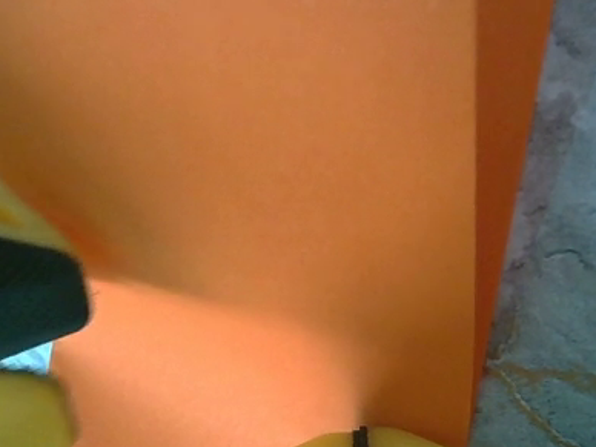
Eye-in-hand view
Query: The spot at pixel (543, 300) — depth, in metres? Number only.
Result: 0.072
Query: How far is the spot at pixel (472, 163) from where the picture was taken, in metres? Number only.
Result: 0.070
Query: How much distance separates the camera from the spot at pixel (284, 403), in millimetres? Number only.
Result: 99
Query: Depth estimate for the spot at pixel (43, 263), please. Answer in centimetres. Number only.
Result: 9.5
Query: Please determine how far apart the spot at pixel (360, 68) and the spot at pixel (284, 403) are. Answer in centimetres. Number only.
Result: 5.6
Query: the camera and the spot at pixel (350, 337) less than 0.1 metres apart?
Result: Yes
